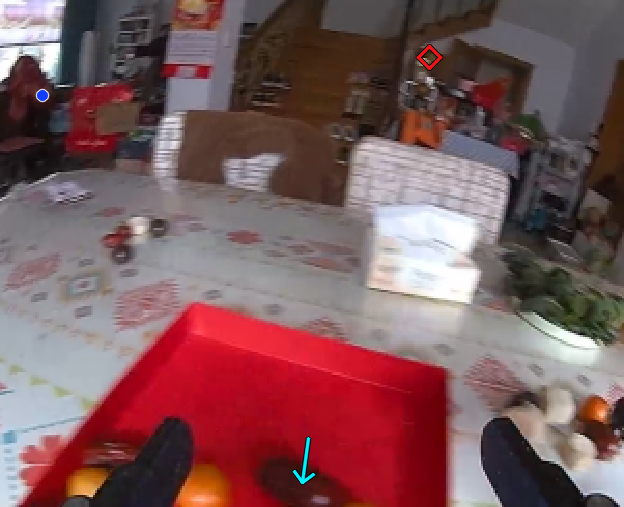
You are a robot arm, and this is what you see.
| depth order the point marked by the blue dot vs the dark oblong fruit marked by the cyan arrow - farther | the point marked by the blue dot |
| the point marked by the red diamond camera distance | 270 cm |
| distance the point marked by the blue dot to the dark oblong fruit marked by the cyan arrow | 370 cm |
